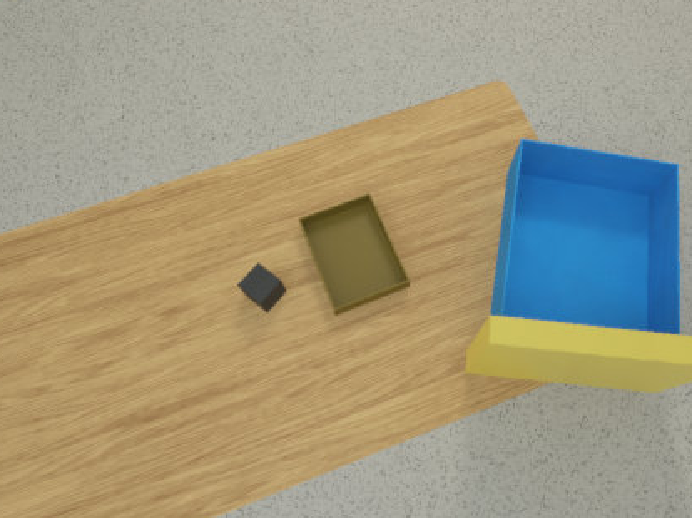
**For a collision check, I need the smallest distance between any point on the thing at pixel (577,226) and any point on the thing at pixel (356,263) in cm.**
9.5 cm

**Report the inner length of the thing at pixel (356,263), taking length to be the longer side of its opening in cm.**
11.6 cm

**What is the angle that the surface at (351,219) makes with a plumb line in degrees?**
89°

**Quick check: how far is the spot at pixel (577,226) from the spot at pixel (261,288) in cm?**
37.5 cm

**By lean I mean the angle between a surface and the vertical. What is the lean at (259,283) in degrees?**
90°

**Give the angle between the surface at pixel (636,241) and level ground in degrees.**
0°

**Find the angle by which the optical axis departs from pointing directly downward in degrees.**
22°

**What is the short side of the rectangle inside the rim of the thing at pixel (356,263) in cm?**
8.6 cm

